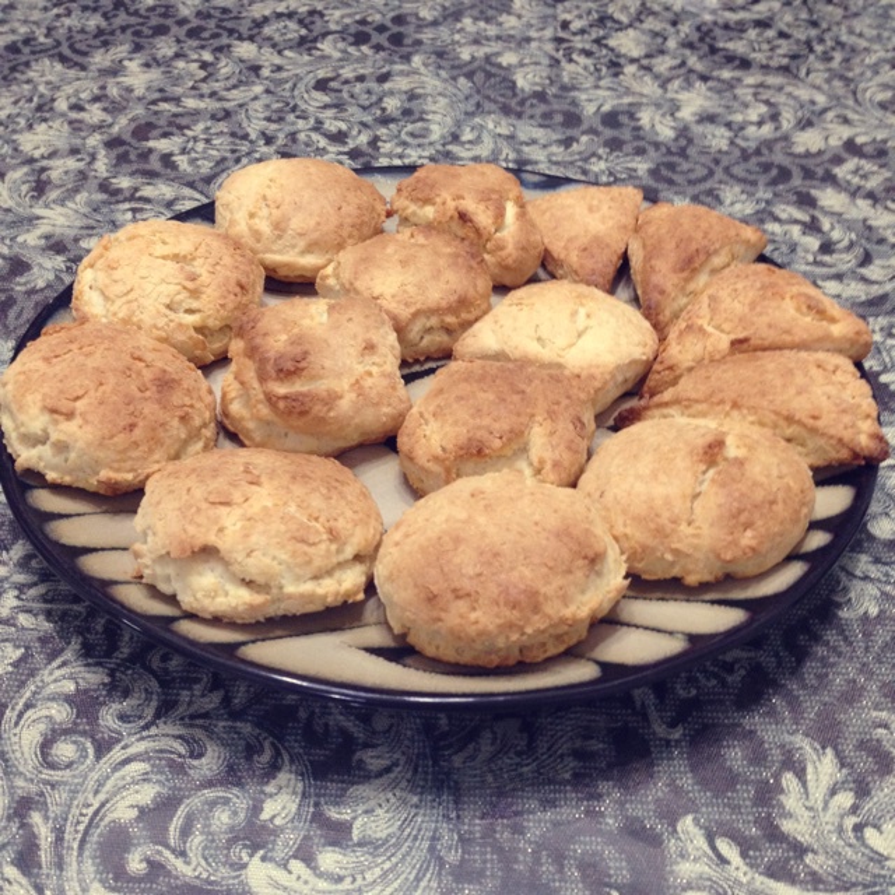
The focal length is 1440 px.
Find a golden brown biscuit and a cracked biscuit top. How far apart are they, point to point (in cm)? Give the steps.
Golden brown biscuit: at (781, 402), depth ≈ 44.2 cm
Cracked biscuit top: at (701, 497), depth ≈ 41.3 cm
Gap across the image ≈ 4.1 cm
Depth gap = 44.2 − 41.3 = 2.9 cm
Straight-line distance = √(gap across the image² + depth gap²) = √(4.1² + 2.9²) = 5.0 cm
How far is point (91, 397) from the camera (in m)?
0.431
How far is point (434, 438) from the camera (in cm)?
43.9
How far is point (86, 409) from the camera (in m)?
0.429
